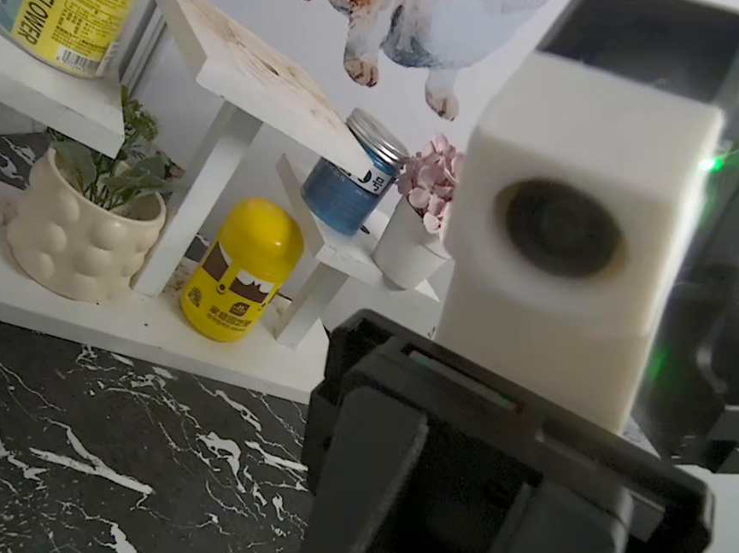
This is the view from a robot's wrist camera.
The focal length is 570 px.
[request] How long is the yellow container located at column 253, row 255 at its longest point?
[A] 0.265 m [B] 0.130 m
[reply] B
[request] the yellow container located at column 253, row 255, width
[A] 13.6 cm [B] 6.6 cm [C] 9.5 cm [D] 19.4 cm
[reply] B
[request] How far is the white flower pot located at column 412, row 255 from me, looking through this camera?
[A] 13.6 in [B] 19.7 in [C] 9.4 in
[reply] B
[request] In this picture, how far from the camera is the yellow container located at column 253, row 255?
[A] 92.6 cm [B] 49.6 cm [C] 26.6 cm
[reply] B
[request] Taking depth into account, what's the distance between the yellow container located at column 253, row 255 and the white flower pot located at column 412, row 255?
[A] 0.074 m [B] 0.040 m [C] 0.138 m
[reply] C
